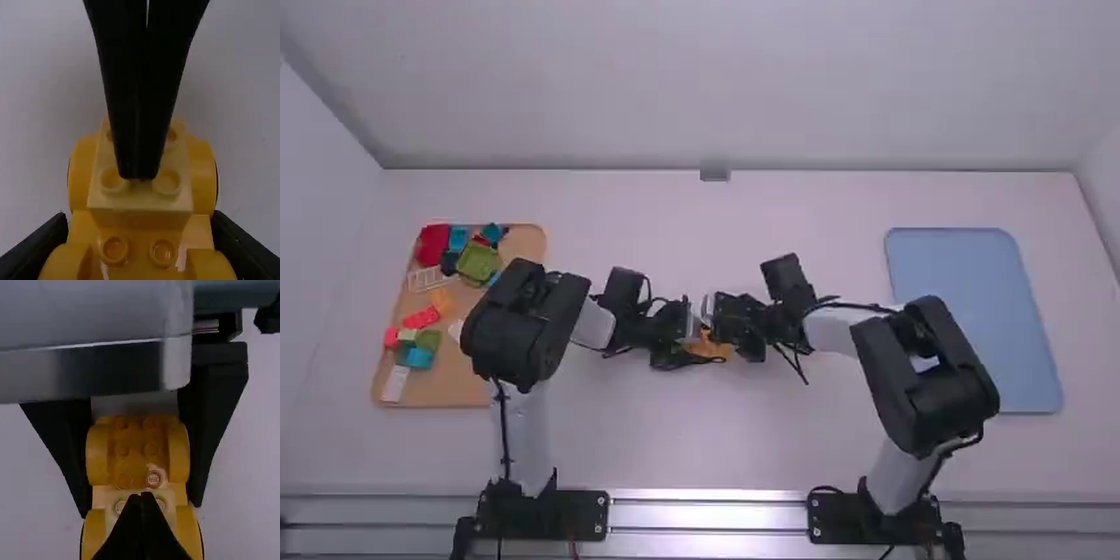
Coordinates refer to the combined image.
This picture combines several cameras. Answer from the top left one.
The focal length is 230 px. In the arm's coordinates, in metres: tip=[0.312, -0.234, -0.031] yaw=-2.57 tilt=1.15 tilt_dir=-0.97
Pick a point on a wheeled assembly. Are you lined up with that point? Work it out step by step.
Wheeled assembly: at (140, 201)
Spot straight below the gripper: (138, 224)
Offset right in the image ≈ 0.003 m
Offset up in the image ≈ -0.004 m
Image right, in the arm's axes = (cos(yaw), sin(yaw)) = (cos(-2.57), sin(-2.57)) = (-0.841, -0.541)
Image up, in the arm's axes = (-sin(yaw), cos(yaw)) = (0.541, -0.841)
Move = offset right · image right + offset up · image up = 0.003 · (-0.841, -0.541) + (-0.004) · (0.541, -0.841) = (-0.005, 0.002) m
New position = tip + move = (0.312, -0.234) + (-0.005, 0.002) = (0.307, -0.232) m
Distance to move = √((-0.005)² + 0.002²) = 0.005 m
Lined up (within 0.02 m)? 0.005 < 0.02, so yes
